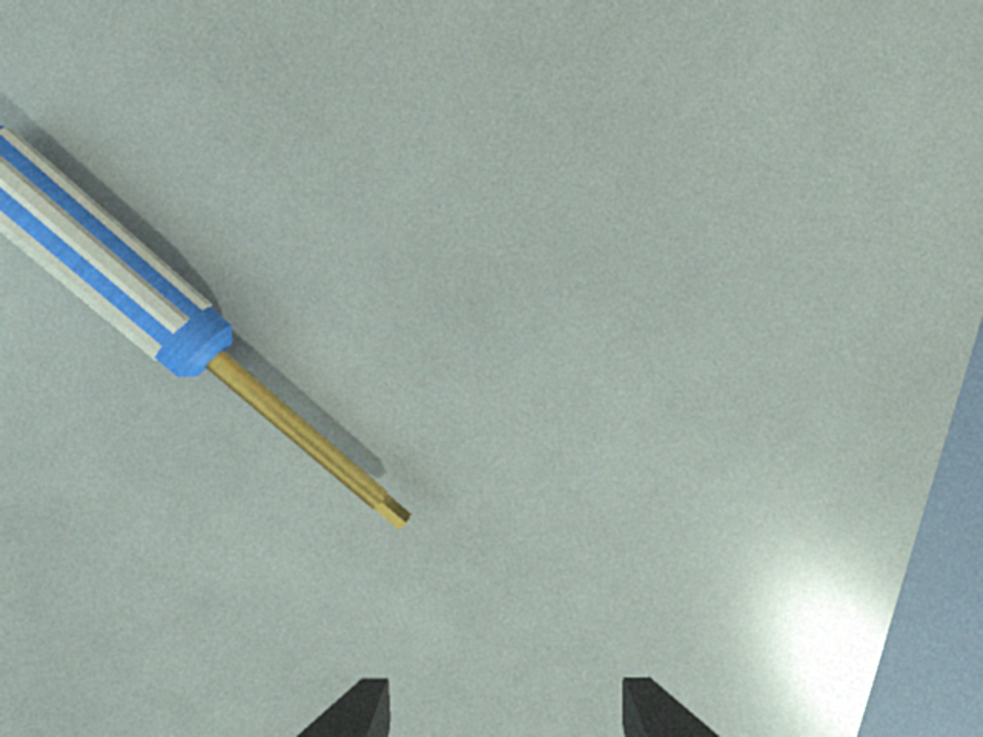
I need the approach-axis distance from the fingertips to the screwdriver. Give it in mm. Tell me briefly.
About 60 millimeters.

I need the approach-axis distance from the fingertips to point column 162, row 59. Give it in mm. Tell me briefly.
About 67 millimeters.

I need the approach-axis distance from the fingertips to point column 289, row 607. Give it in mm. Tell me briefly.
About 100 millimeters.

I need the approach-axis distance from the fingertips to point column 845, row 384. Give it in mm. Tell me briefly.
About 80 millimeters.

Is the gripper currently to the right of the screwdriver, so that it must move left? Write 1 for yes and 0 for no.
1

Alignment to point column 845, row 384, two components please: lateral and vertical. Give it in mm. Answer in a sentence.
You'd go 96 millimeters to the right and 37 millimeters up.

